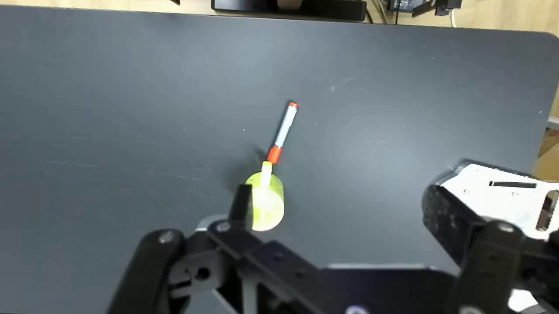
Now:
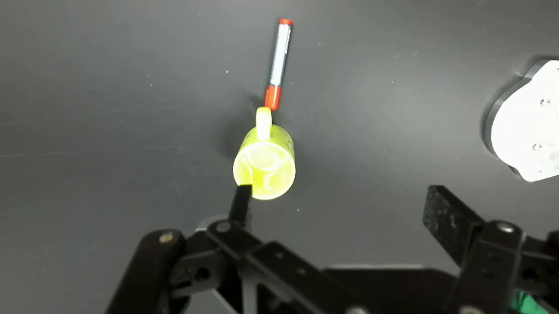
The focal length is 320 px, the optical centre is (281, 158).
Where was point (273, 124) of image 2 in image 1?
[272, 173]
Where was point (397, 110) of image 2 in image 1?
[364, 178]
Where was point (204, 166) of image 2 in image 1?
[210, 196]
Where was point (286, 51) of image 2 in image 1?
[291, 124]
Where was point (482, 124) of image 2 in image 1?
[423, 199]
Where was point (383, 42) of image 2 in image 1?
[360, 129]
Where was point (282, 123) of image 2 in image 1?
[278, 174]
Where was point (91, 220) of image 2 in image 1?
[105, 224]
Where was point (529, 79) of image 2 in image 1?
[457, 174]
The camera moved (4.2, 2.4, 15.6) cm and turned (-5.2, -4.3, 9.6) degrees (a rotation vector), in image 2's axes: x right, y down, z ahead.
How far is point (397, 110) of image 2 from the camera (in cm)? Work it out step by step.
Match in image 1: (364, 178)
Lens distortion: small
Corrected for the turn = (364, 178) rotated by (5.2, 4.3, -9.6) degrees = (390, 133)
Parallax in y = 133 - 110 = 23 px
Pixels from centre = 133 - 158 = -25 px
Depth = (focal length * move down - pixels from centre * move ahead) / parallax = (320 * 2.4 - (-25) * 15.6) / 23 = (768 - (-390)) / 23 = 1158 / 23 = 50.3 cm
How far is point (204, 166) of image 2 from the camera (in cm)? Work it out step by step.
Match in image 1: (210, 196)
Lens distortion: small
Corrected for the turn = (210, 196) rotated by (5.2, 4.3, -9.6) degrees = (240, 176)
Parallax in x = 240 - 204 = 36 px
Pixels from centre = 240 - 281 = -41 px
Depth = (focal length * move right - pixels from centre * move ahead) / parallax = (320 * 4.2 - (-41) * 15.6) / 36 = (1344 - (-639.6)) / 36 = 1983.6 / 36 = 55.1 cm
